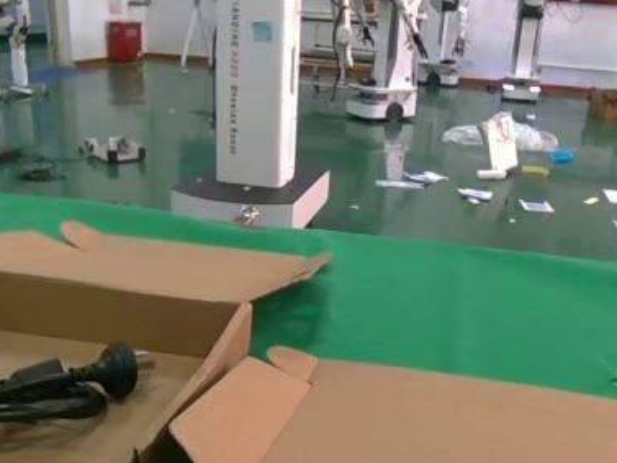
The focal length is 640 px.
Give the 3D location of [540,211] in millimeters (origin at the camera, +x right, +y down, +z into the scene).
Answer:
(1264, -107, 3415)

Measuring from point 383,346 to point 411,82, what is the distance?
4.81 meters

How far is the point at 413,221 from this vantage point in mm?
3195

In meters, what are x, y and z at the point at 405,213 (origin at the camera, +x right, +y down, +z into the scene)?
(0.500, -0.093, 3.296)

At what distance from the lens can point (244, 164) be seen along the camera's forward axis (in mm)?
2537

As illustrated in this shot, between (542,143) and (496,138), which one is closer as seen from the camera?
(496,138)

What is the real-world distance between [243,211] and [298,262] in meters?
1.78

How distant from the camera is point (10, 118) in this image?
525.0cm

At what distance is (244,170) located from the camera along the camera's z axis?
2.55 m

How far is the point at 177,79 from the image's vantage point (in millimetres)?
6895

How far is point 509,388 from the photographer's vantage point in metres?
0.45

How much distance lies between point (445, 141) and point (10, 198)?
4.26 meters

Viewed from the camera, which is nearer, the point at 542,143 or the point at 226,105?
the point at 226,105

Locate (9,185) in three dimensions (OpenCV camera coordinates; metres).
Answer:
(-1.677, -0.257, 3.697)

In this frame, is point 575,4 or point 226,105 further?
point 575,4

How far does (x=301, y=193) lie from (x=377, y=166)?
1.68 m

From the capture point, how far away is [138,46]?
7.40 m

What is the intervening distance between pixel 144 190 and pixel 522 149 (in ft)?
8.80

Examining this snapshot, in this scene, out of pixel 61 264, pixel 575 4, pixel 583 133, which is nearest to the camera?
pixel 61 264

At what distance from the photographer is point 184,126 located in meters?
5.23

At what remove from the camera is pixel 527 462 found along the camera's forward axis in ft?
1.16

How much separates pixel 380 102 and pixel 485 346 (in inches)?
183.68

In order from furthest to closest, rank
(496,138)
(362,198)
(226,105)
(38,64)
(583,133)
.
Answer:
(38,64) → (583,133) → (496,138) → (362,198) → (226,105)
